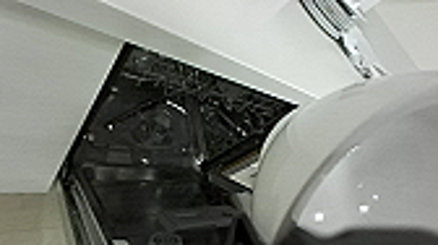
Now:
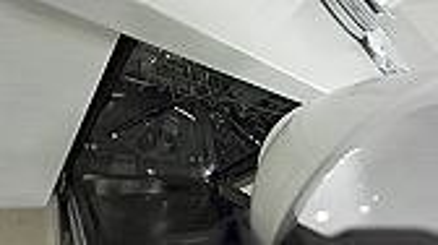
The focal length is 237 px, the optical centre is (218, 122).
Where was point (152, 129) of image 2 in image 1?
[145, 121]
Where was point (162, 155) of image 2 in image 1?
[155, 145]
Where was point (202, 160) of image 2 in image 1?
[192, 150]
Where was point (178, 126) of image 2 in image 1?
[170, 118]
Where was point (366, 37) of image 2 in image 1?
[341, 38]
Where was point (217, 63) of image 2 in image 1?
[206, 66]
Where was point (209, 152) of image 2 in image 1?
[199, 143]
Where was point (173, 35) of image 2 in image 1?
[170, 44]
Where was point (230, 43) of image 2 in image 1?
[216, 49]
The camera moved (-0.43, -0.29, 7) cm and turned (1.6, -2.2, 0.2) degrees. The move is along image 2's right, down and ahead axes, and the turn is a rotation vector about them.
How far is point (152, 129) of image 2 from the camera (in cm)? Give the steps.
Same point in image 1: (145, 121)
Lens distortion: small
Corrected for the turn = (145, 121) rotated by (-1.6, 2.2, -0.2) degrees = (155, 128)
Shift in x = 155 - 152 = 3 px, too small to triangulate
Estimated depth ≈ 104.5 cm
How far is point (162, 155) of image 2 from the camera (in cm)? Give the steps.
Same point in image 1: (155, 145)
Lens distortion: small
Corrected for the turn = (155, 145) rotated by (-1.6, 2.2, -0.2) degrees = (165, 152)
Shift in x = 165 - 162 = 3 px, too small to triangulate
Estimated depth ≈ 101.2 cm
